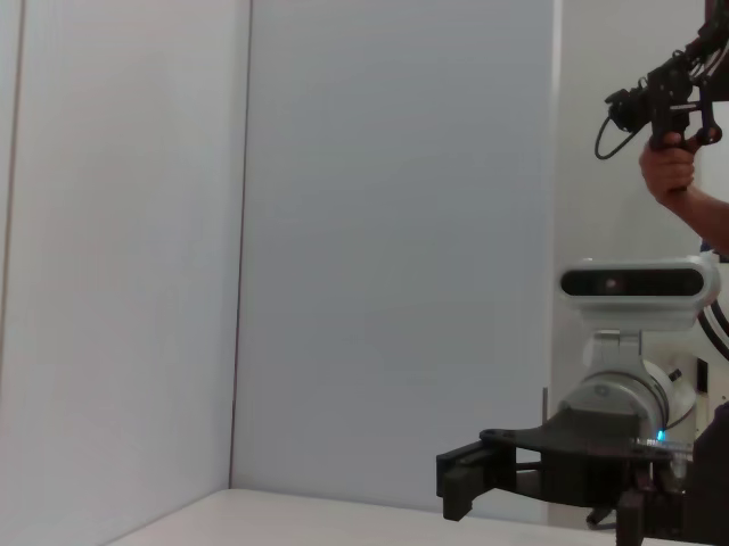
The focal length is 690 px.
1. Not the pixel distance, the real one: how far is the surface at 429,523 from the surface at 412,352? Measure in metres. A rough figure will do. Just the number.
0.19
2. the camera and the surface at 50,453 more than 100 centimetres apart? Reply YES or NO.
NO
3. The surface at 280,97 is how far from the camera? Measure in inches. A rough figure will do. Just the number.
35
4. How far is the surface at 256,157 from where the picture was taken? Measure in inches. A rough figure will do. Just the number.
35
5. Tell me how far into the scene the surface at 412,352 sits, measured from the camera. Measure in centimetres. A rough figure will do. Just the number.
84
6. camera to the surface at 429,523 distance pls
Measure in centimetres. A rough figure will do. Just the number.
78
